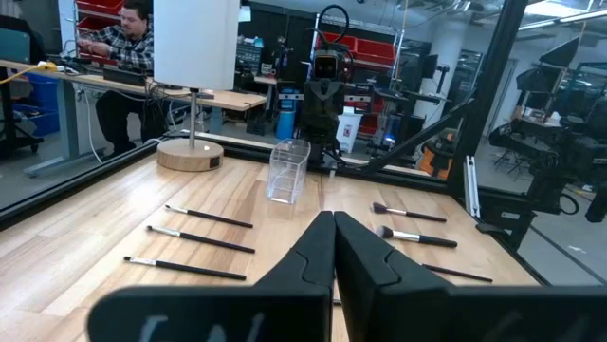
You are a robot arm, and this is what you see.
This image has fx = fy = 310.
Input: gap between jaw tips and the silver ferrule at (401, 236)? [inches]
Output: 17.2
